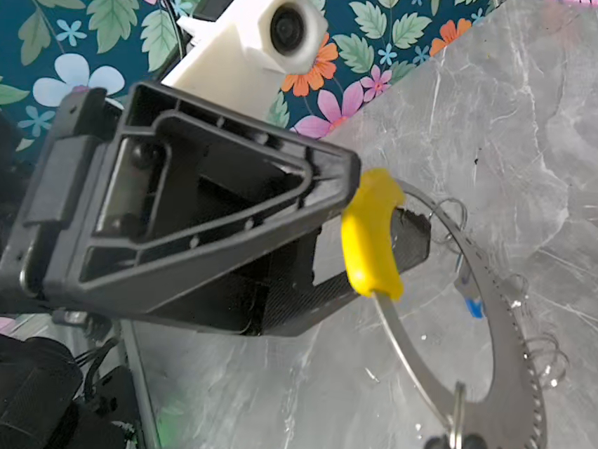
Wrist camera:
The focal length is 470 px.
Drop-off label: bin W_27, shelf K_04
(1) Given the spot at pixel (242,241) and the spot at pixel (144,2), return the one closer to the camera.
Solution: the spot at pixel (242,241)
(2) I want to know how far the yellow sleeve near (371,235) is from the camera.
Solution: 150 millimeters
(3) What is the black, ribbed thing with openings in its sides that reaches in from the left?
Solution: A robot gripper jaw
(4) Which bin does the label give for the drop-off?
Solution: The label gives bin W_27.
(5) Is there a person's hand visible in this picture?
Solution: No, there is no hand in view.
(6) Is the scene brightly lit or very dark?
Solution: Brightly lit
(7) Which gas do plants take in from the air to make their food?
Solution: Carbon dioxide
(8) How much distance separates the camera from the spot at pixel (195,132)?
Solution: 166 millimeters
